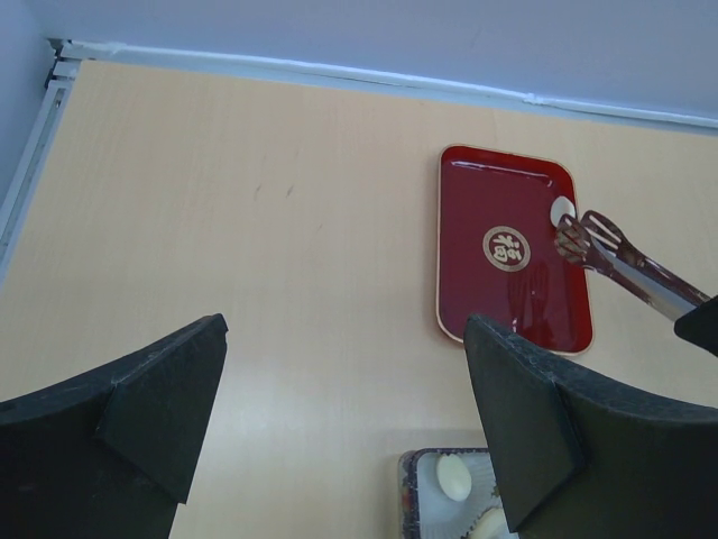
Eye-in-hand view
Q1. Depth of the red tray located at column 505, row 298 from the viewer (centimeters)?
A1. 46.3 cm.

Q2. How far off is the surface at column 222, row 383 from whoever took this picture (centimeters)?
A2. 38.6 cm.

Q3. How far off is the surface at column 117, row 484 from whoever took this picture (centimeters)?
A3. 8.5 cm.

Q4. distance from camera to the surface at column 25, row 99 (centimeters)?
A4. 46.0 cm.

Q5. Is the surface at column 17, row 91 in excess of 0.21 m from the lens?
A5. Yes.

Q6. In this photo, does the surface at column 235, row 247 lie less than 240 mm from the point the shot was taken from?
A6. No.

